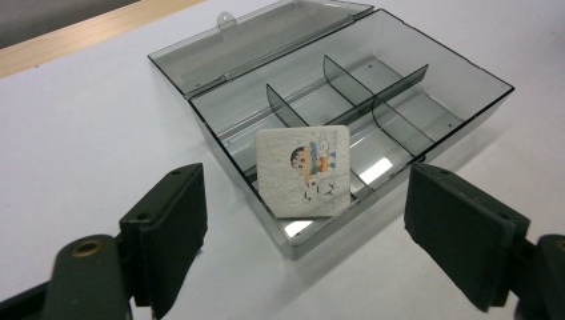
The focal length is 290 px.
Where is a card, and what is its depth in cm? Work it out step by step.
Location: (304, 172)
Edge pixels: (257, 173), (349, 171)
Apparent span = sqrt((349 - 257)**2 + (173 - 171)**2) = 92 px
True span ~ 5.8 cm
Depth = focal length * true span / apparent span = 290 * 5.8 / 92 = 18.3 cm
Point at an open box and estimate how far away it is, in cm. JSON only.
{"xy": [460, 74], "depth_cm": 21.8}
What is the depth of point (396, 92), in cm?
23.7
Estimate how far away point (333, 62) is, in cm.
24.2
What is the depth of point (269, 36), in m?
0.31
